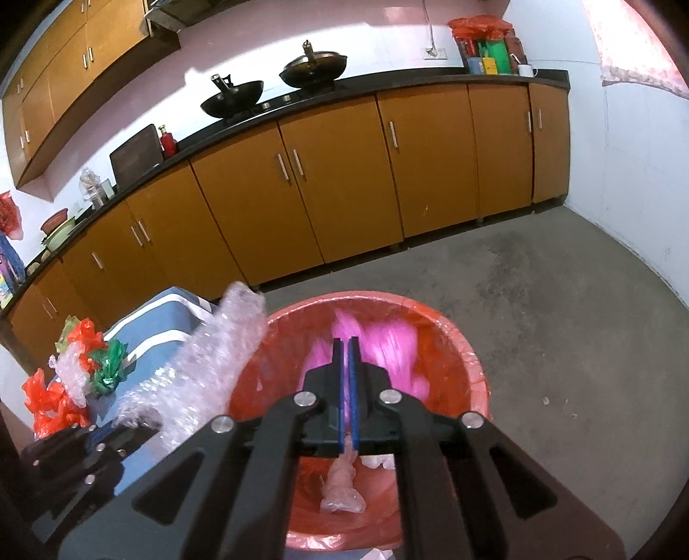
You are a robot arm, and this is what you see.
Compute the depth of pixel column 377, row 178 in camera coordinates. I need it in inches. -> 39.5 in
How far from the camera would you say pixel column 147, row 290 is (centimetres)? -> 111.9 cm
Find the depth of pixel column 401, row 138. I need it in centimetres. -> 91.4 cm
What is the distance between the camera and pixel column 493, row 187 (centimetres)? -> 106.8 cm
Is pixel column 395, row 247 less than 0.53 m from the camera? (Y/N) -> N
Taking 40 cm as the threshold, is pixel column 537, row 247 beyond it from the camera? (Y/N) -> Y
